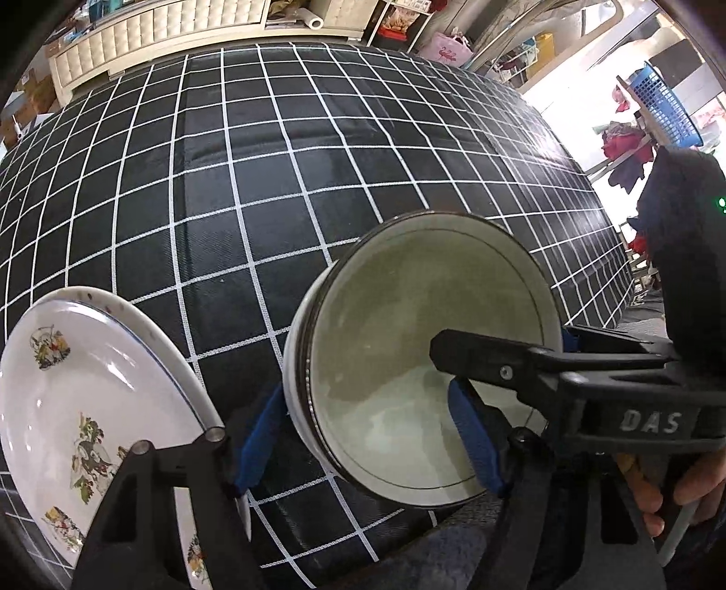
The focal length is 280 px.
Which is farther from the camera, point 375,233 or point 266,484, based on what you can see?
point 266,484

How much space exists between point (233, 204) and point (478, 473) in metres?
0.21

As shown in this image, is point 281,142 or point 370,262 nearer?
point 370,262

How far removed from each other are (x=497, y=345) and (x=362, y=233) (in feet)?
0.45

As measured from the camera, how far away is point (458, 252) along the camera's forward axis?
10.3 centimetres

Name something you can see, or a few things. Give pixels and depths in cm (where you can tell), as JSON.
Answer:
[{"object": "blue basket", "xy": [667, 105]}, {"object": "white cabinet", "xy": [159, 32]}, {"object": "black checked table", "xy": [272, 181], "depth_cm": 18.7}]

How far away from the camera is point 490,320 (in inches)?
4.60

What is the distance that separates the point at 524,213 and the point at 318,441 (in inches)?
13.29

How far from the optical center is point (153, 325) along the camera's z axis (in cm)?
9.5

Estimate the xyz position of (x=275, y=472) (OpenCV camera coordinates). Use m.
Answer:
(-0.053, 0.098, 0.134)

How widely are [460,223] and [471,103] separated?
42.1cm

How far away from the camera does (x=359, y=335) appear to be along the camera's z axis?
0.11 meters

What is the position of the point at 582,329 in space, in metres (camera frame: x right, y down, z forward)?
(0.128, 0.015, 0.129)

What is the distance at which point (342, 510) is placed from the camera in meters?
0.14

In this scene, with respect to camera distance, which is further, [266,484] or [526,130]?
[526,130]

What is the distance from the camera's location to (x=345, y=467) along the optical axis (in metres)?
0.07

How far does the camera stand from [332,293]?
0.08 meters

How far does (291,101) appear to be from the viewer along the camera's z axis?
21.9cm
